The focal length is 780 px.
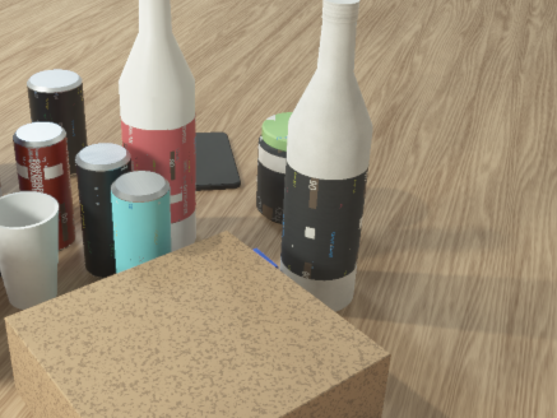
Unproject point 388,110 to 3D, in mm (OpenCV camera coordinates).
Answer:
(166, -150, 1196)

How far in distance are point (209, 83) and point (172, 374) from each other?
0.754m

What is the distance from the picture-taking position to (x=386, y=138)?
1.112m

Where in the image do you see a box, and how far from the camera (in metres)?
(196, 374), 0.578 metres

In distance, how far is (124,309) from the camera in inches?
25.06

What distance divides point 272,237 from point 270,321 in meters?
0.256

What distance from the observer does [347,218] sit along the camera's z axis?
72.1 centimetres

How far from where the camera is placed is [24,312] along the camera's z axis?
0.626 m

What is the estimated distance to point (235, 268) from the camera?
2.271 feet

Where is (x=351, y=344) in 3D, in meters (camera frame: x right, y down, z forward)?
(0.056, 0.105, 0.614)

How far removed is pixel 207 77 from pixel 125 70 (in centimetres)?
52.9

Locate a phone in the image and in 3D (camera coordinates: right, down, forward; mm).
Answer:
[216, 162], at (-81, -60, 1010)

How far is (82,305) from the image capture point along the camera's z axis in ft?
2.092

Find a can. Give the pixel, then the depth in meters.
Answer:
[97,203], 0.748 meters

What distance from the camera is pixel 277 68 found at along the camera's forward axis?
1.326m

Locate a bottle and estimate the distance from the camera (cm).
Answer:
[161, 103], 74.9 cm

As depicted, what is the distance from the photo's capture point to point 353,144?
68.1 centimetres
